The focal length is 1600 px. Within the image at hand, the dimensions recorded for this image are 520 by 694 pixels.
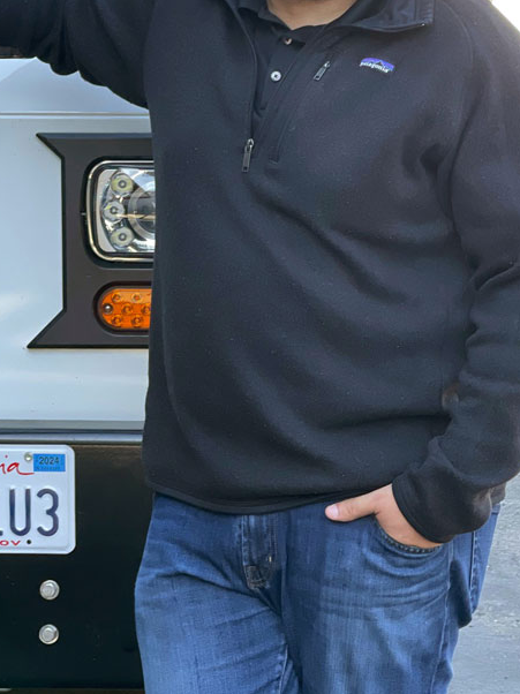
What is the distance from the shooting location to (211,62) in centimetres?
224

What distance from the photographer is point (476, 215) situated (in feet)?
7.00

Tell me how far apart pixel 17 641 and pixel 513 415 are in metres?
1.13

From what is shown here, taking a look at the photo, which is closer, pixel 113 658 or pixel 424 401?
pixel 424 401

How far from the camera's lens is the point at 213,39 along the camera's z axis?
226cm

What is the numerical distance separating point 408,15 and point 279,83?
0.65 ft

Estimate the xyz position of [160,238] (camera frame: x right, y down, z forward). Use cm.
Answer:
(-14, -16, 231)

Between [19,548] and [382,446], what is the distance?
0.86 metres

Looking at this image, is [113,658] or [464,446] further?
[113,658]

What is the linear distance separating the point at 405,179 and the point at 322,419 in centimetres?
34

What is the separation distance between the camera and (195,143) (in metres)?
2.21

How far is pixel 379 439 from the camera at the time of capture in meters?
2.19

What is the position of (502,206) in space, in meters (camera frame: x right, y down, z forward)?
(0.32, -0.18, 2.11)

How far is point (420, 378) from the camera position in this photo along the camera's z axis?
2183 mm

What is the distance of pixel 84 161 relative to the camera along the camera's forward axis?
2723mm

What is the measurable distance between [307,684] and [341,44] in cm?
90

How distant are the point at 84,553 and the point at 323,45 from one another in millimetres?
1052

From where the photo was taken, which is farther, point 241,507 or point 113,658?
point 113,658

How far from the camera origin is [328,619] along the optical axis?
2.22 m

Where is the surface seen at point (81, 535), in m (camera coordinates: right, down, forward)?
(-0.31, 0.33, 2.78)

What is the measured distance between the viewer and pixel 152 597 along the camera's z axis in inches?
91.9
